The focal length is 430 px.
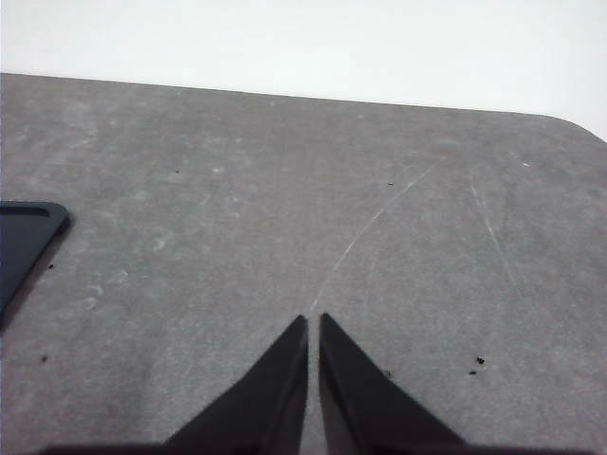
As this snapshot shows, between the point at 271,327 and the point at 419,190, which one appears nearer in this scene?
the point at 271,327

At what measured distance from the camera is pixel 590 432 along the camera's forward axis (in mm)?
234

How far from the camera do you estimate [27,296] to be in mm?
278

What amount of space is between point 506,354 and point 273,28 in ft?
1.76

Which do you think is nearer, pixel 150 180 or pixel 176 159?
pixel 150 180

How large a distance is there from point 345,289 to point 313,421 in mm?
108

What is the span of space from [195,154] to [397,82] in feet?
1.17

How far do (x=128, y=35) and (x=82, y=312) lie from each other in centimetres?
49.4

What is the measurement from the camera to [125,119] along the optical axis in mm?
536

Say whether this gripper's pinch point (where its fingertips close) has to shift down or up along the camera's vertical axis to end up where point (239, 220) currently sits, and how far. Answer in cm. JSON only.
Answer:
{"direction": "up", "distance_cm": 3.5}

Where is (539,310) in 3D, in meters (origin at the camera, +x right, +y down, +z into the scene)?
(0.167, 0.062, 0.315)

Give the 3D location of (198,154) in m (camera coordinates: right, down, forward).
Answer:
(-0.125, -0.079, 0.477)

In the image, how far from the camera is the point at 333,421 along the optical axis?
0.317 feet

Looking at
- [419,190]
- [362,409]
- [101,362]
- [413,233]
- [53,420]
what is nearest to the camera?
[362,409]

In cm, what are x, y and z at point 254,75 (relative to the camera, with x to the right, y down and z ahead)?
(-8.6, -23.2, 65.7)

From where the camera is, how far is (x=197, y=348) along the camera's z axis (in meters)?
0.26

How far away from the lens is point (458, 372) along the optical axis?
10.28 inches

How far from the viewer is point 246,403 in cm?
7.7

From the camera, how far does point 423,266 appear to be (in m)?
0.35

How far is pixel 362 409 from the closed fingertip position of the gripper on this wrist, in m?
0.05

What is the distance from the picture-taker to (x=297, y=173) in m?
0.46

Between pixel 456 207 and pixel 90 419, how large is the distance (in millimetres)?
358

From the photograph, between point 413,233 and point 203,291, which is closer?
point 203,291

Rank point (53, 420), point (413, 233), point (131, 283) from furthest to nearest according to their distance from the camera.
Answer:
point (413, 233), point (131, 283), point (53, 420)

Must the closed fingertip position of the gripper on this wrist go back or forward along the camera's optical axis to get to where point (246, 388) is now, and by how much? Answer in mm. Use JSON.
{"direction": "back", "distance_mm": 41}

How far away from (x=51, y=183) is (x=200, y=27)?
13.43 inches

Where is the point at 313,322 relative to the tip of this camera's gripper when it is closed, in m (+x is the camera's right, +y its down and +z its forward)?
(0.001, 0.035, 0.160)
